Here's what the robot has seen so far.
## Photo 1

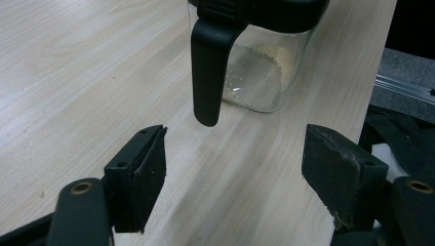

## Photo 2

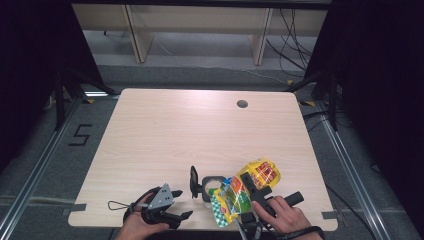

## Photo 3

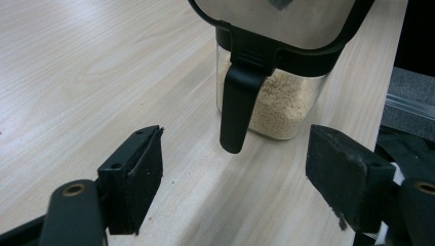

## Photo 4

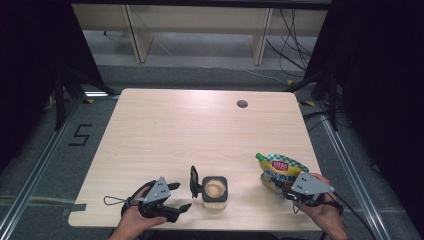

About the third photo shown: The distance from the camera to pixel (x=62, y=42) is 25 centimetres.
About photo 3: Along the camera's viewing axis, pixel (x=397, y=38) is 27 centimetres out.
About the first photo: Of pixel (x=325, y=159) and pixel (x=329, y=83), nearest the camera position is pixel (x=325, y=159).
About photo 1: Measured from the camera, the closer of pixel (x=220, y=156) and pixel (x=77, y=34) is pixel (x=220, y=156).
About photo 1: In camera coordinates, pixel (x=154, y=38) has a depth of 21 centimetres.
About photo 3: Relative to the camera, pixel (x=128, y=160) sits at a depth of 7 centimetres.
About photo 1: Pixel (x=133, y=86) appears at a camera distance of 18 centimetres.
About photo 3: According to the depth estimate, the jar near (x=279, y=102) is 15 centimetres from the camera.
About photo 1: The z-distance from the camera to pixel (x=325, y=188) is 8 centimetres.
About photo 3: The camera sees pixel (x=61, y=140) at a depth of 17 centimetres.
